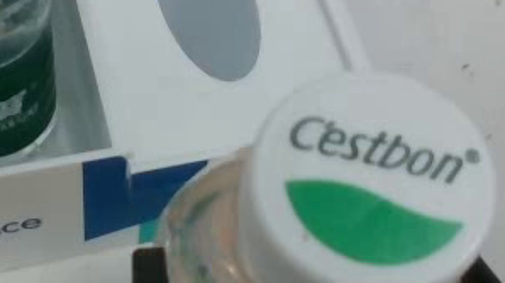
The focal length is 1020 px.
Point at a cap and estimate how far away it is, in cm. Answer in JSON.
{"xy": [370, 178], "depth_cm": 14.3}
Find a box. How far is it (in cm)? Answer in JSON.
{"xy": [161, 34], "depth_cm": 41.3}
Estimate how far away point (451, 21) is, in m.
0.518
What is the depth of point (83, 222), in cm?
41.0
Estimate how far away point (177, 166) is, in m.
0.388
